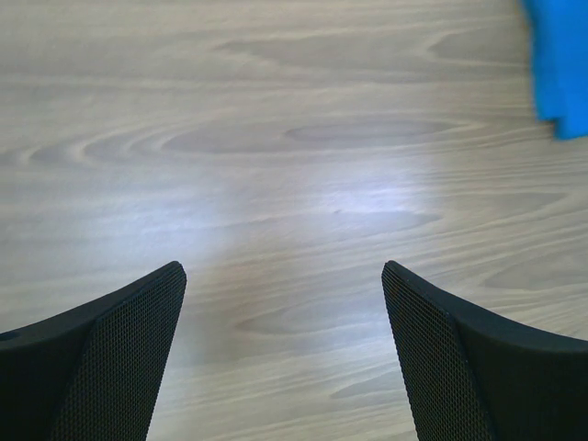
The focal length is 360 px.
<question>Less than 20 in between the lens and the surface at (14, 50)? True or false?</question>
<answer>true</answer>
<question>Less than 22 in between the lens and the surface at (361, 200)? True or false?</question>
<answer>true</answer>
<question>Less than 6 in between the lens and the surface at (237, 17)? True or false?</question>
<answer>false</answer>
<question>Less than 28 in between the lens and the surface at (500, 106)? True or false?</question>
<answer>true</answer>
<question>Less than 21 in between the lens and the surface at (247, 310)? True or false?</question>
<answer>true</answer>
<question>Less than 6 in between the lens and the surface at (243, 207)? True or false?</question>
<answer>false</answer>
